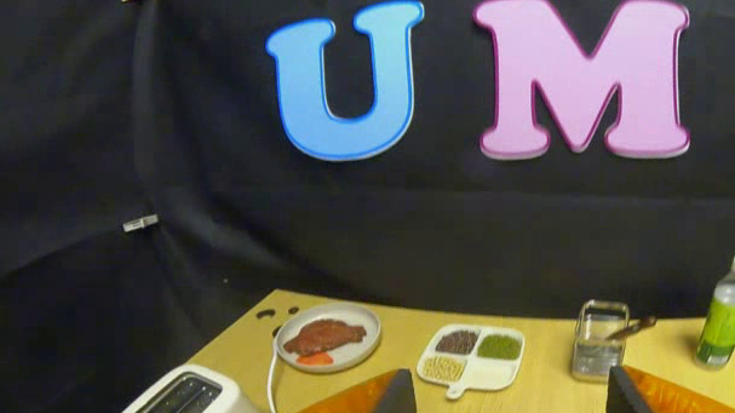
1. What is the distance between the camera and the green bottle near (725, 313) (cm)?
34.0 cm
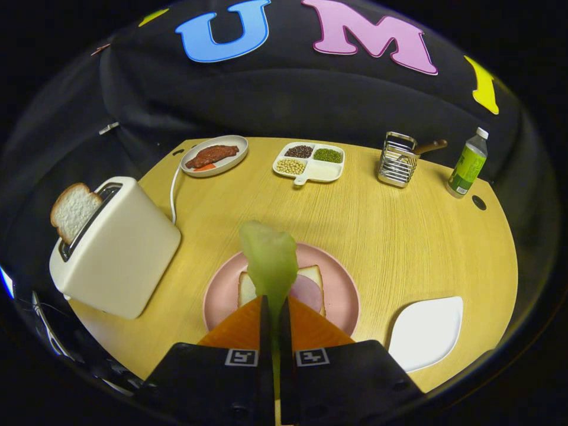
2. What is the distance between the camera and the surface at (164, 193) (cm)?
44.5 cm
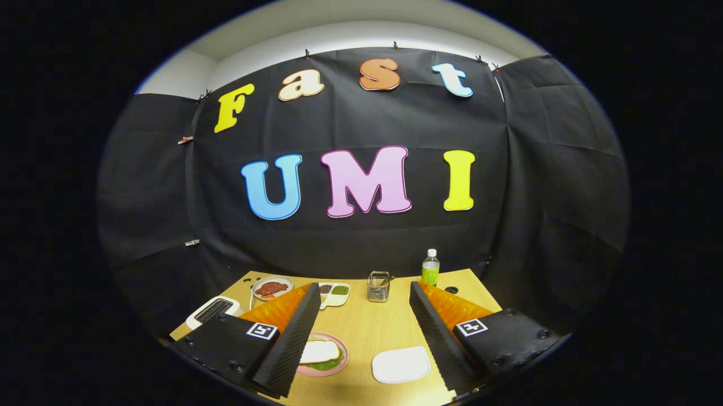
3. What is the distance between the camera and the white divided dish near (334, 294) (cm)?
67.1 cm
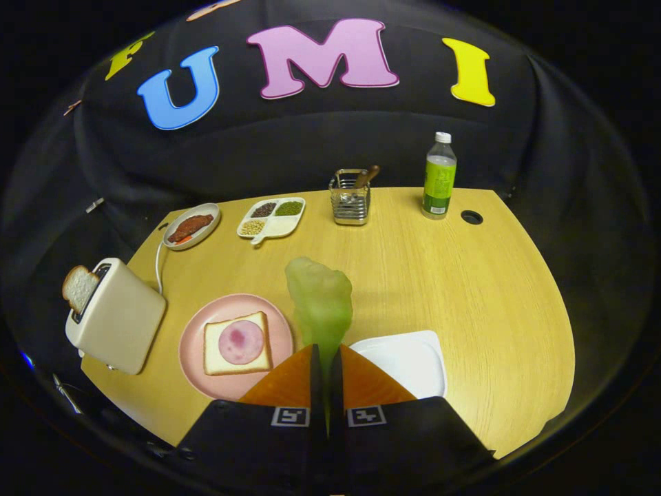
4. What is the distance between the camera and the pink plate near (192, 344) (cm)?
28.9 cm
